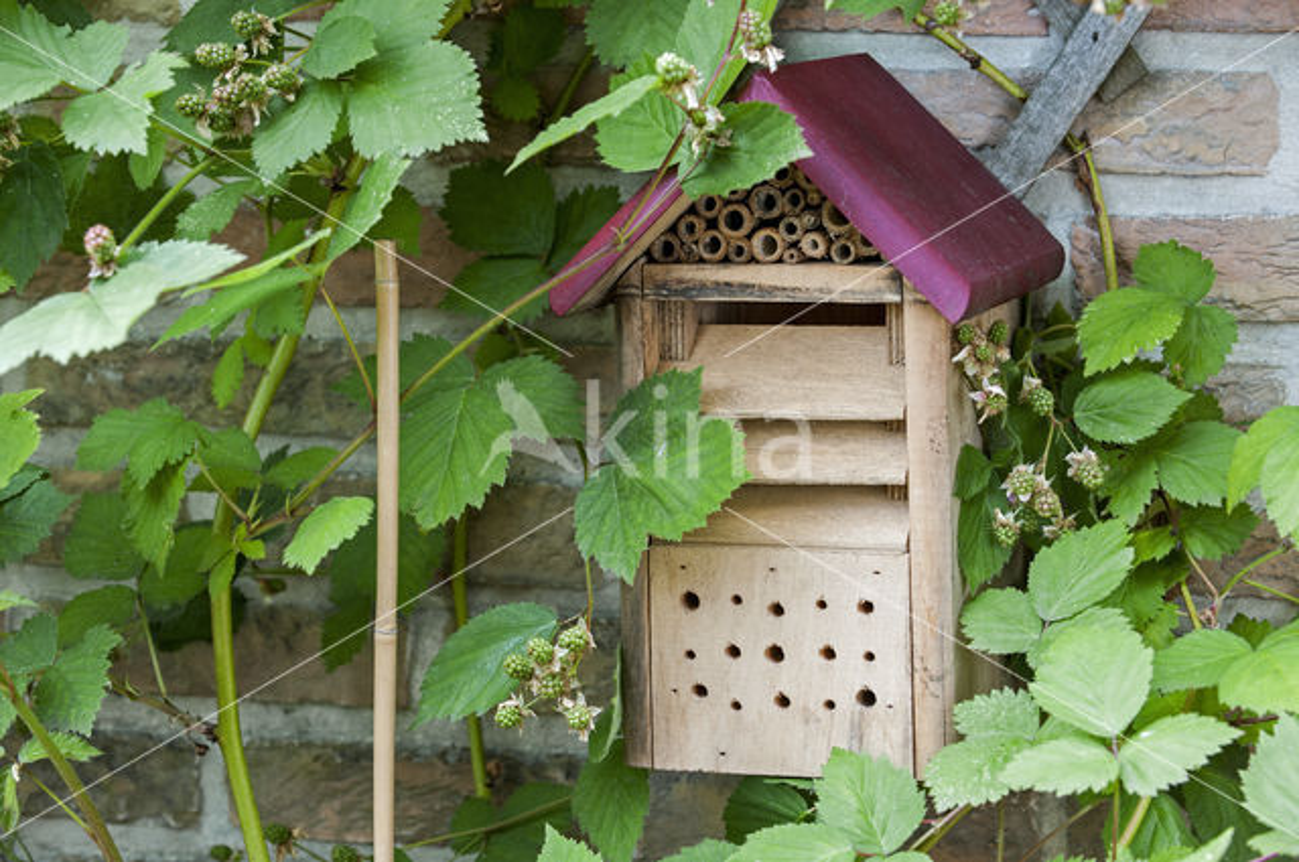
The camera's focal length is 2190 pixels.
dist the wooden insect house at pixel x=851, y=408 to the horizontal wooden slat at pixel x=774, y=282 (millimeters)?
Around 57 mm.
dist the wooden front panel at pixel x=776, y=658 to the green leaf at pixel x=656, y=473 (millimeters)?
Around 97 mm.
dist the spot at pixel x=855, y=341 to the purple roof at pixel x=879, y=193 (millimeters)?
Around 68 mm.
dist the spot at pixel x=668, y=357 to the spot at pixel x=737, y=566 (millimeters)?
Around 88 mm.
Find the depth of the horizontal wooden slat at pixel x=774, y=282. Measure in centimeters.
The horizontal wooden slat at pixel x=774, y=282 sits about 84.5 cm away.
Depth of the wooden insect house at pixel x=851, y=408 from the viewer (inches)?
It's roughly 33.3 in from the lens.
